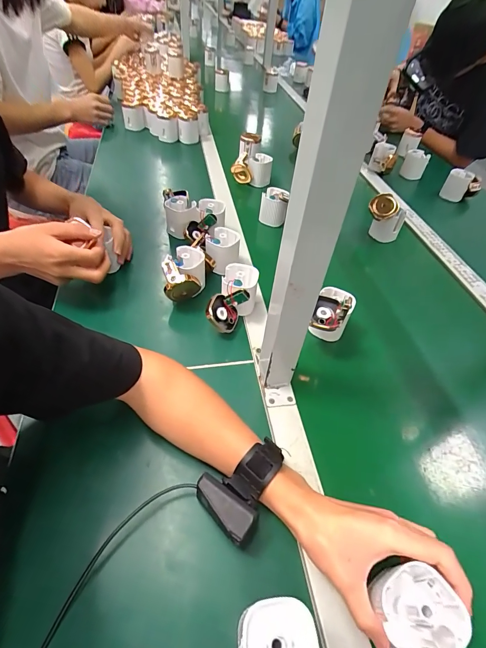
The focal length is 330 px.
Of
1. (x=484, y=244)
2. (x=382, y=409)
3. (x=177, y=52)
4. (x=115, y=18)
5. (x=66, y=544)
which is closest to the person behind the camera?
(x=66, y=544)

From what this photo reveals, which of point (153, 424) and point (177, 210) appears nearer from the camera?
point (153, 424)

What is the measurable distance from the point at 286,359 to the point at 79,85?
7.102 ft

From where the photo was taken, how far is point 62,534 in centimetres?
33.7

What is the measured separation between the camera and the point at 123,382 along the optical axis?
0.344 meters

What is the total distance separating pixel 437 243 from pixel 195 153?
2.459ft

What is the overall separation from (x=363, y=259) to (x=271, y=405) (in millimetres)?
480

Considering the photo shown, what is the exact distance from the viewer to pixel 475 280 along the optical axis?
67.0cm

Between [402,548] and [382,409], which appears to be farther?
[382,409]

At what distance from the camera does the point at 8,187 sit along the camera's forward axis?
681 mm

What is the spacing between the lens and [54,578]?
0.318 meters

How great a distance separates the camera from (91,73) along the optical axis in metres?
1.695

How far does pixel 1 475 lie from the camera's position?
0.946 ft

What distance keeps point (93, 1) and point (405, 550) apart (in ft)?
7.834

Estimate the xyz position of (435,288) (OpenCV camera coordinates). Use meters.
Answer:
(0.376, -0.068, 0.652)

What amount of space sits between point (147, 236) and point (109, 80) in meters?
1.168

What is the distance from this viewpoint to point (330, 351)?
1.758 feet

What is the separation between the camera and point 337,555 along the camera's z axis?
28.4 centimetres

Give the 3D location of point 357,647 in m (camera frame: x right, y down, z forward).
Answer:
(0.098, 0.278, 0.287)

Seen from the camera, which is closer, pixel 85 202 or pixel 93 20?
pixel 85 202

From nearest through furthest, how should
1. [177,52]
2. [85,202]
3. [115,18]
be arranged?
[85,202] < [177,52] < [115,18]

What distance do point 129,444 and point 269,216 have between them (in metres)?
0.564

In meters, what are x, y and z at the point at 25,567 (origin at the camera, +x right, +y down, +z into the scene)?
(-0.206, 0.230, 0.316)
